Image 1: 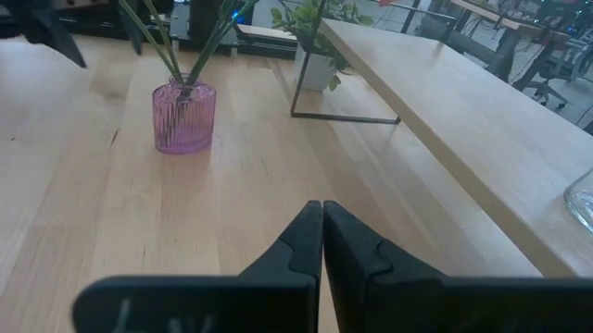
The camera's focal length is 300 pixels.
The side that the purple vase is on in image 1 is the left.
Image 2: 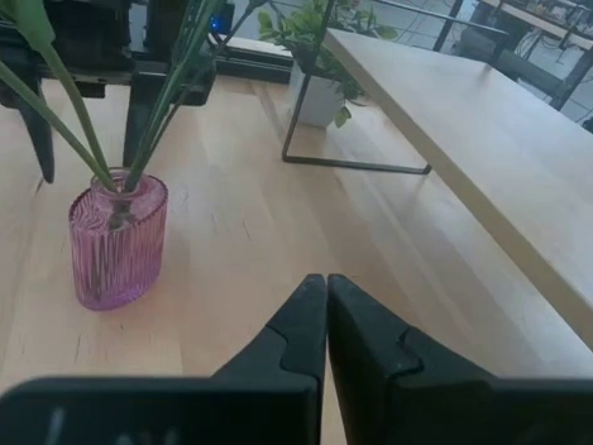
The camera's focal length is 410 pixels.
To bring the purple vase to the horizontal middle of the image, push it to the right.
